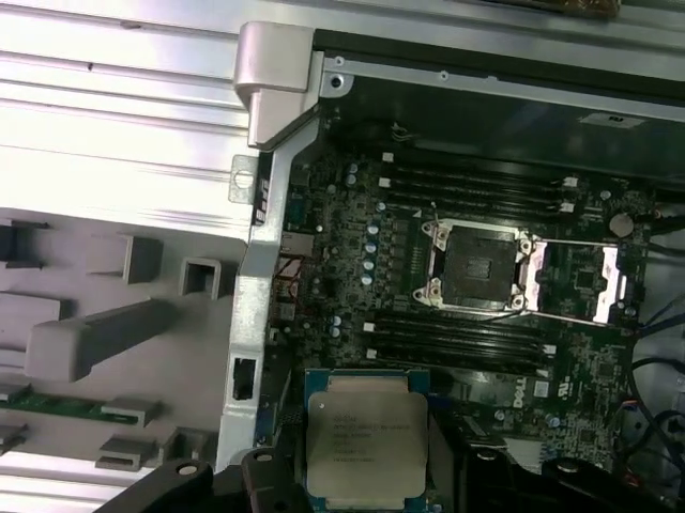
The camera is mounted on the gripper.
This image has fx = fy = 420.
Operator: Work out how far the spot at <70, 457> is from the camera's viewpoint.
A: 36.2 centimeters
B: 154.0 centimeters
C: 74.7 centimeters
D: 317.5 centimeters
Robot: A
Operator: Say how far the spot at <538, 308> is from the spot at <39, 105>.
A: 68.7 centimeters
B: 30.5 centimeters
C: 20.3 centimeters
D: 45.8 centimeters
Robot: D
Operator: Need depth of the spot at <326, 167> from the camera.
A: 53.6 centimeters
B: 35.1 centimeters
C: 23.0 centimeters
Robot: B
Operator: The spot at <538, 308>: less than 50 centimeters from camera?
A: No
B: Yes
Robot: B
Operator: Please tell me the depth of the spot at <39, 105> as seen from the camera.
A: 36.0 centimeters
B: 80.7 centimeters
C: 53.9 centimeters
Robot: A
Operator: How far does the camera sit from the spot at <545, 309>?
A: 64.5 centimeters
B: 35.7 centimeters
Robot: B
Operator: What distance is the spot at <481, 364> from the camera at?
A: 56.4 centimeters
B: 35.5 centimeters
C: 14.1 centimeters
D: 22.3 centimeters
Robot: B
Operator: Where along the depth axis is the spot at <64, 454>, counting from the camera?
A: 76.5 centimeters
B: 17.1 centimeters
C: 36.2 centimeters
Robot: C
